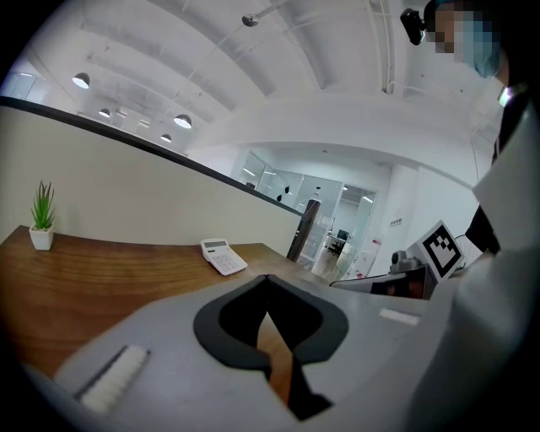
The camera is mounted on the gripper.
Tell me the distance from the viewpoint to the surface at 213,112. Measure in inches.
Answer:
133.3 inches
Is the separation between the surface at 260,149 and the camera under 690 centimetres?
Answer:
Yes
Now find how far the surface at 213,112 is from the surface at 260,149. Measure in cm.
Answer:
208.8 centimetres
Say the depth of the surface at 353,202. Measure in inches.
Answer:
147.5 inches
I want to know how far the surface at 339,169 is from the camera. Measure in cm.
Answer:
333.7 centimetres
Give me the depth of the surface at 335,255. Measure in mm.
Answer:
4173 millimetres
